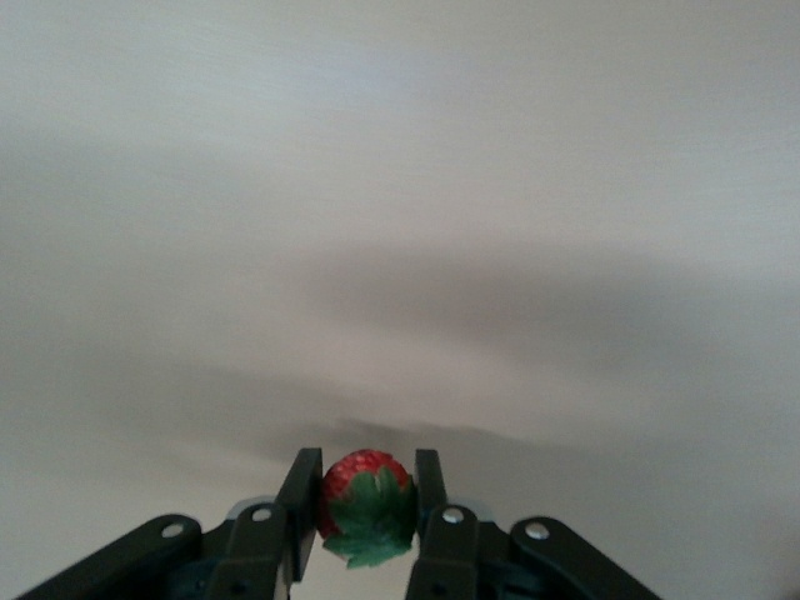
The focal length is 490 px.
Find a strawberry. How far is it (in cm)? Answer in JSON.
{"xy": [368, 499], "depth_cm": 13.4}
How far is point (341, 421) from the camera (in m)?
0.19
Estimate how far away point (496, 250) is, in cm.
17.0
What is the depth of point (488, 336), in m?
0.18
